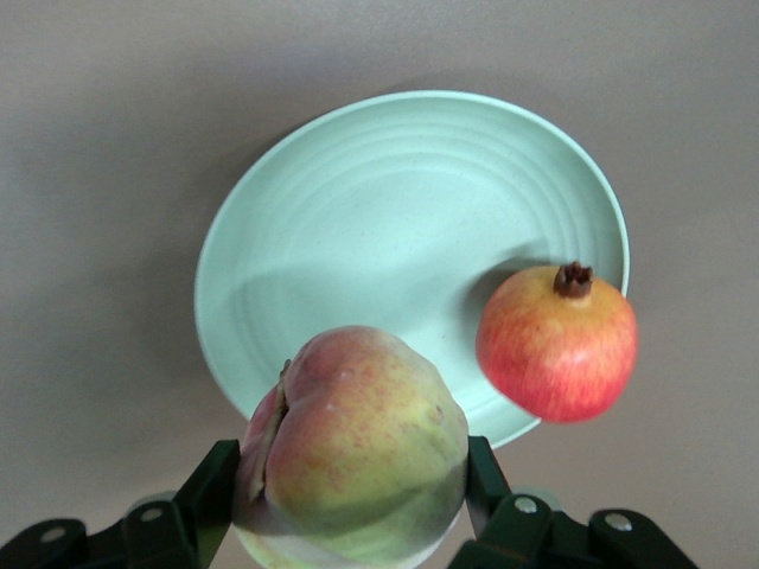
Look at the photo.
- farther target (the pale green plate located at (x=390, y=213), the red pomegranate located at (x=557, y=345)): pale green plate
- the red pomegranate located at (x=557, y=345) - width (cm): 7
